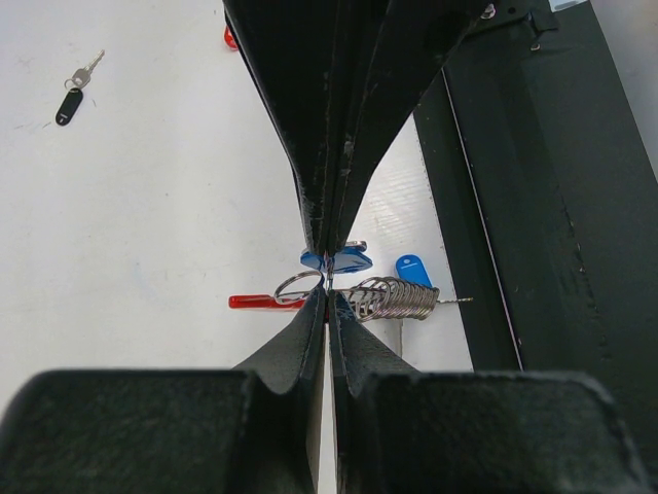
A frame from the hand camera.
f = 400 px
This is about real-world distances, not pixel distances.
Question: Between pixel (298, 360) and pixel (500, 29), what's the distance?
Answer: approx. 15.3 inches

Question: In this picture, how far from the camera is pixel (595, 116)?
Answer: approx. 12.8 inches

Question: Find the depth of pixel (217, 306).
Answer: approx. 14.9 inches

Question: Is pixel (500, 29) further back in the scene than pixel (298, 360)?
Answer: yes

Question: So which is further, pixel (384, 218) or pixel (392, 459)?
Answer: pixel (384, 218)

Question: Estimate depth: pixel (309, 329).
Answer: approx. 4.1 inches

